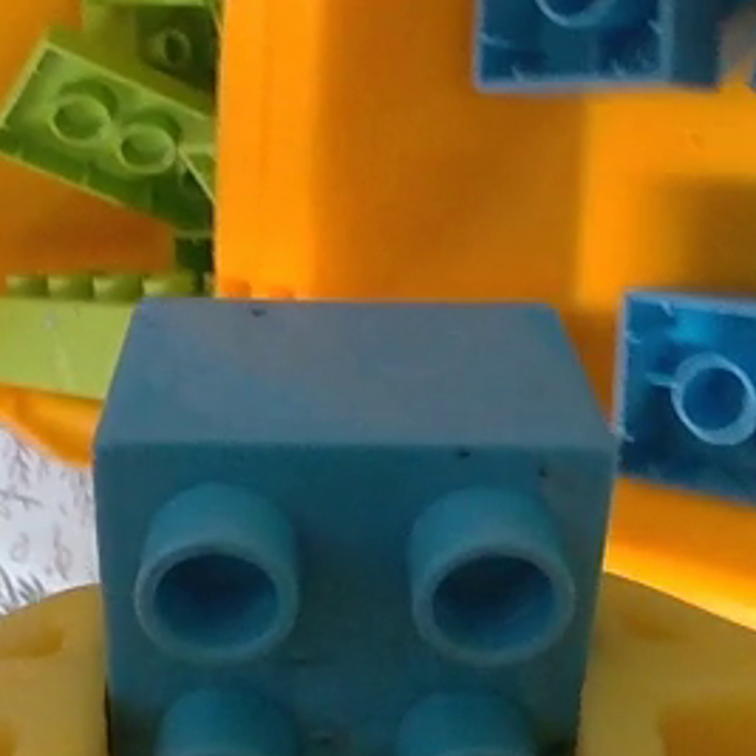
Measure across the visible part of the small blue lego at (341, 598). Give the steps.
Actual size ≈ 3.1 cm
Edge pixels: (103, 598), (596, 598)
Size in the image = 596 - 103 = 493 px
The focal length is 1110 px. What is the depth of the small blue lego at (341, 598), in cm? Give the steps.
Depth = focal length · actual size / size in the image = 1110 · 3.1 / 493 = 7.0 cm
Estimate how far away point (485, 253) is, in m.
0.18
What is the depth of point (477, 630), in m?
0.07
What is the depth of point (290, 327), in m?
0.08
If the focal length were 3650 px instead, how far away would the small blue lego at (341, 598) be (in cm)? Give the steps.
Depth = focal length · actual size / size in the image = 3650 · 3.1 / 493 = 23.0 cm
